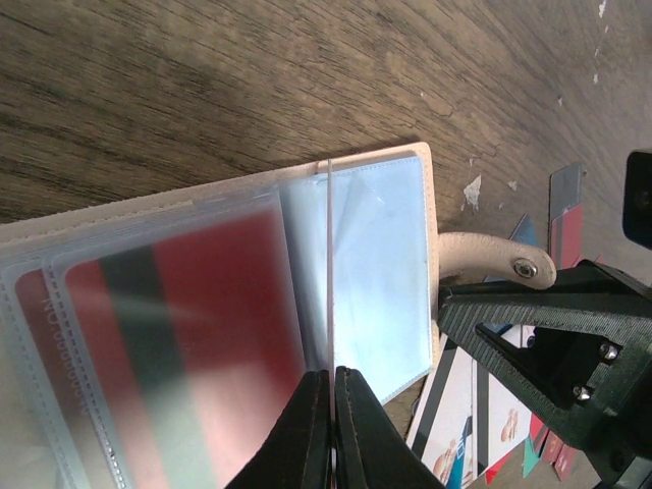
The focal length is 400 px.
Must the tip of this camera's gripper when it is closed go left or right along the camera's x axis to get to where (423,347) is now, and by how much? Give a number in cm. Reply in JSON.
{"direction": "right", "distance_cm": 4.0}

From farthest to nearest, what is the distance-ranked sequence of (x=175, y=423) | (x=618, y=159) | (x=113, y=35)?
(x=618, y=159) → (x=175, y=423) → (x=113, y=35)

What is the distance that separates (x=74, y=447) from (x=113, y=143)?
0.073m

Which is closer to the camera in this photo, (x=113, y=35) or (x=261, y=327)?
(x=113, y=35)

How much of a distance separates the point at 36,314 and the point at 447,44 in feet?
0.562

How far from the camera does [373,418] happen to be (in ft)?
0.222

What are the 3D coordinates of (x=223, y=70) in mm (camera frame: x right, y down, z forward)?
(-28, -47, 106)

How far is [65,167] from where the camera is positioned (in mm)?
86

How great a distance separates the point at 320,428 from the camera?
0.224 feet

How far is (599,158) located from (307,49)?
29.0cm

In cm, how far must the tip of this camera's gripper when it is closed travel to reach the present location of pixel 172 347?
4.5

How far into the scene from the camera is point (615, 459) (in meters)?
0.152

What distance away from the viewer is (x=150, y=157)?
0.318ft

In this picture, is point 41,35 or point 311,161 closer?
point 41,35

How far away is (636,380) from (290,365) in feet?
0.437

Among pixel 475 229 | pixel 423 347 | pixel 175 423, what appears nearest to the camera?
pixel 175 423

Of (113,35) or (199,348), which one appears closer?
(113,35)

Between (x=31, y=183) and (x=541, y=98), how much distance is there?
250mm

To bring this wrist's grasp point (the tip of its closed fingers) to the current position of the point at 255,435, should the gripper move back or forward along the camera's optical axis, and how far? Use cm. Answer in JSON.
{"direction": "forward", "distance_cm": 3.1}

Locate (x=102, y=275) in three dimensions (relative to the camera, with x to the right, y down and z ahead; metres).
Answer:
(-0.054, 0.006, 0.093)

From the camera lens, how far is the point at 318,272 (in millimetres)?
132

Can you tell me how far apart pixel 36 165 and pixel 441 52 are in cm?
15.0

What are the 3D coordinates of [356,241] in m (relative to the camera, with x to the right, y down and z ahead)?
(0.009, -0.002, 0.141)

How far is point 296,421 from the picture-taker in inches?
2.65

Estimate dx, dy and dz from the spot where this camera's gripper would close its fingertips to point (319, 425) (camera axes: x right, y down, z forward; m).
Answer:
(-0.002, -0.004, -0.027)

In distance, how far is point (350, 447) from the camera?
0.202ft

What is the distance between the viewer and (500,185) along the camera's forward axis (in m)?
0.213
